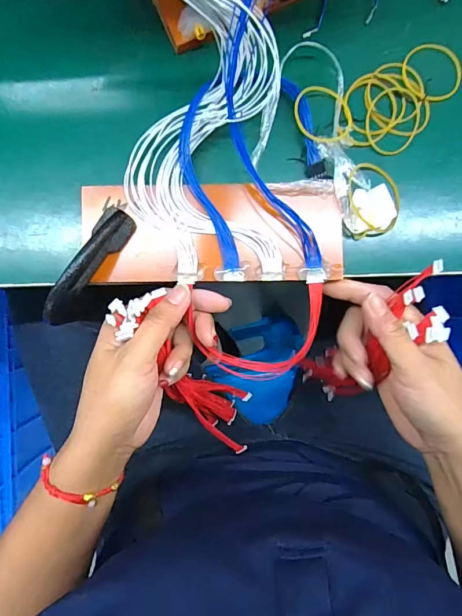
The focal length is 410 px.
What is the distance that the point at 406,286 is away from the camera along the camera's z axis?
30.3cm

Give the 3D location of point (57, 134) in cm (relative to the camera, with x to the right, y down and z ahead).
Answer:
(-13.5, -13.5, 32.2)

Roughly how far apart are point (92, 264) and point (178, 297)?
70 mm

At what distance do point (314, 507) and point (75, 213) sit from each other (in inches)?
11.31

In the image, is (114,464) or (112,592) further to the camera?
(114,464)

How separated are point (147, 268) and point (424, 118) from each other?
0.240m

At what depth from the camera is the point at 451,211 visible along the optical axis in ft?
1.036

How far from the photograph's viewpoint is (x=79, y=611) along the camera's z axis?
0.723ft

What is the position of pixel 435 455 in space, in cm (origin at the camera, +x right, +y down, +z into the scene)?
(15.6, 11.3, 31.8)

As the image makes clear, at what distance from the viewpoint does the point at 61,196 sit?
0.323 metres

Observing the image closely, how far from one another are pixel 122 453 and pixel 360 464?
27.0 centimetres

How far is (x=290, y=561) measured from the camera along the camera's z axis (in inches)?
9.27

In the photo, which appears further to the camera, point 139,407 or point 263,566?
point 139,407

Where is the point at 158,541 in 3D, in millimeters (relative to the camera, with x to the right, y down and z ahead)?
(-46, 148, 262)

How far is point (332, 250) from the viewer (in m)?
0.310

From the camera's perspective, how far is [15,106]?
1.069ft

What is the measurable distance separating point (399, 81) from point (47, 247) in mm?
298

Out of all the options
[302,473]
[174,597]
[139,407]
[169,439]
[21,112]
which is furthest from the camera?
[169,439]

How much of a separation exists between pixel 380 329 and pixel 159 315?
160mm

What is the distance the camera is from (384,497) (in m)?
0.393

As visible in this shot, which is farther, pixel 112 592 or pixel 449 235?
pixel 449 235

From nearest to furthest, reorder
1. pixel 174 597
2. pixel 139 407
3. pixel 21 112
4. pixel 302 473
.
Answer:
1. pixel 174 597
2. pixel 139 407
3. pixel 21 112
4. pixel 302 473

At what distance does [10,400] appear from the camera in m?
0.849
